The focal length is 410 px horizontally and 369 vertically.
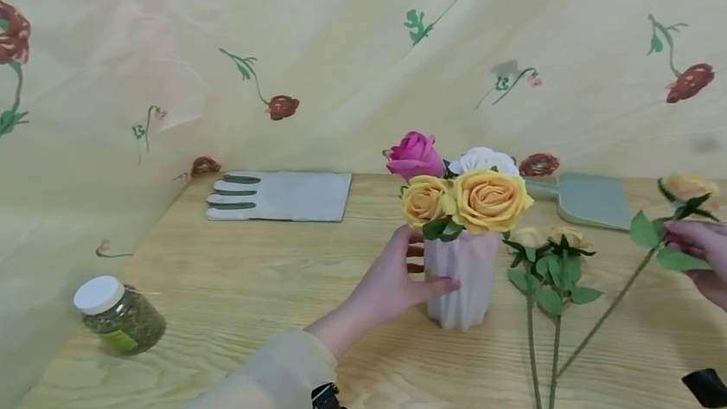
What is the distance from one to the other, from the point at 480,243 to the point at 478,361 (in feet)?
0.60

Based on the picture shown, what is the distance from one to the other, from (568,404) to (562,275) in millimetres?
167

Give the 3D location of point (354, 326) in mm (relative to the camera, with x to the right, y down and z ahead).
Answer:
(-8, 131, 417)

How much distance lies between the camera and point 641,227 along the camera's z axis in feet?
1.38

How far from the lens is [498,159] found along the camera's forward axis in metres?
0.35

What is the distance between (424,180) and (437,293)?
0.492 ft

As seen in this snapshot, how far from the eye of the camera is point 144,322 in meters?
0.54

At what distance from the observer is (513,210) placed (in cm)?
29.0

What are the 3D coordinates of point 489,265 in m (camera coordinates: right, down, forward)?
(0.131, 0.070, 0.425)

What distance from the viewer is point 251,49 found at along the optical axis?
1.968 ft

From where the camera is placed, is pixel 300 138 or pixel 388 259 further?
pixel 300 138

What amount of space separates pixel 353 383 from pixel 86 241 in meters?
0.42

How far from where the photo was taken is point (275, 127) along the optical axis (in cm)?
71.0

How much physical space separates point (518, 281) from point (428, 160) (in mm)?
292

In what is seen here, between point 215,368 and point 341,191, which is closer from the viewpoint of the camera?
point 215,368

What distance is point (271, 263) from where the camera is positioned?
2.107 feet

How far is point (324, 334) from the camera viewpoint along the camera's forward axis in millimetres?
413

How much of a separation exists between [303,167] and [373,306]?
0.42 m

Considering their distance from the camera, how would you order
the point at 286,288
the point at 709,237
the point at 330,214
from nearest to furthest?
1. the point at 709,237
2. the point at 286,288
3. the point at 330,214

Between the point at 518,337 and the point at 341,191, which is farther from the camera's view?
the point at 341,191

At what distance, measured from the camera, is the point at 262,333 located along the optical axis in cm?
56.1

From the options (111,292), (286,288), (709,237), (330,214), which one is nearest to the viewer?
(709,237)

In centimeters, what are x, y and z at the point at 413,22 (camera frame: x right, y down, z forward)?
(6.8, -27.5, 53.3)
